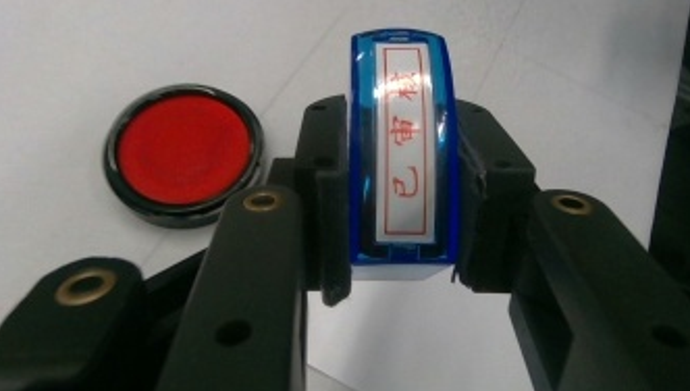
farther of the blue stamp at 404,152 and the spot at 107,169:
the spot at 107,169
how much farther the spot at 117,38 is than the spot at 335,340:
5.5 cm
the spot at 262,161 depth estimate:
21.0 cm
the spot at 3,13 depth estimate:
23.9 cm
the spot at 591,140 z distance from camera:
24.2 cm
